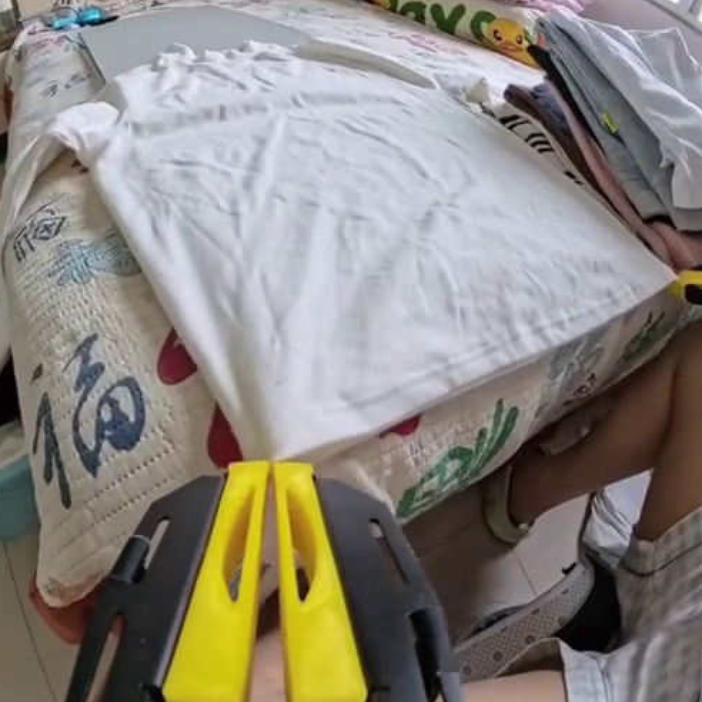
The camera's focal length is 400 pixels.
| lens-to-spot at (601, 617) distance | 36.7 centimetres |
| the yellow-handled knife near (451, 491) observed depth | yellow-handled knife not visible |
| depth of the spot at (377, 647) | 5.9 centimetres |
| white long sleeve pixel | (351, 203) |
